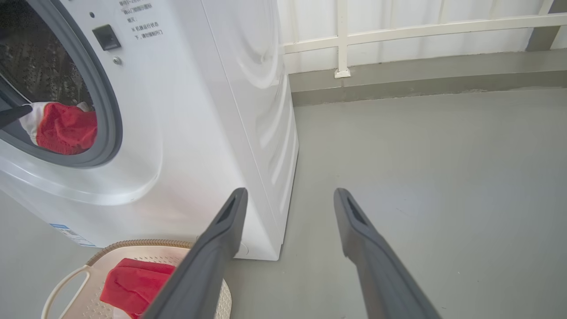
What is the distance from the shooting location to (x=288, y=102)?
1.794 feet

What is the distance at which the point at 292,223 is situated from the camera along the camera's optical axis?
508mm

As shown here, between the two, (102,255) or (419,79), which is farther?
(419,79)

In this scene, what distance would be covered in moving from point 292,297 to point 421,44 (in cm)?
101.6

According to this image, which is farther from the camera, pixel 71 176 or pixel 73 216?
pixel 73 216

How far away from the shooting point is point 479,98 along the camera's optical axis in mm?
744

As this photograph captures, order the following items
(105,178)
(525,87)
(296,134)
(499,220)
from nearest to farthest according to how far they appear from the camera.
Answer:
(105,178) < (499,220) < (296,134) < (525,87)

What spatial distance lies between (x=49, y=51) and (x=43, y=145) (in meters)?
0.243

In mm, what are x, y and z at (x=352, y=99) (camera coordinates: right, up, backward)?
(276, 232, -858)

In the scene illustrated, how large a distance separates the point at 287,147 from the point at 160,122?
0.321 metres

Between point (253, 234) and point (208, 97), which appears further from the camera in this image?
point (253, 234)

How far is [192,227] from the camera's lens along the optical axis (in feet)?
1.268

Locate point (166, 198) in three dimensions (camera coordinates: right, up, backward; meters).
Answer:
(-0.182, -0.064, -0.335)

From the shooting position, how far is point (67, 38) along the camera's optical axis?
0.205 metres

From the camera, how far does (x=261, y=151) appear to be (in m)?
0.346

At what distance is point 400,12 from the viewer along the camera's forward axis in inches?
30.26

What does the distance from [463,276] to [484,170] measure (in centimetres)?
29.7

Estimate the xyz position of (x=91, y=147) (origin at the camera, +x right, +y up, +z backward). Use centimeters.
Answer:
(-28.1, 1.5, -30.9)

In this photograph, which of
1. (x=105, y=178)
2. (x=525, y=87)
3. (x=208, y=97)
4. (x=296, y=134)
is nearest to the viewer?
(x=208, y=97)

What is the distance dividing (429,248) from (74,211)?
2.312 ft

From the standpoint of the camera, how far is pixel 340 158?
2.109ft

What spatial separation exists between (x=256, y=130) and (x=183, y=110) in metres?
0.120

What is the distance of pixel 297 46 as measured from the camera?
2.739 ft
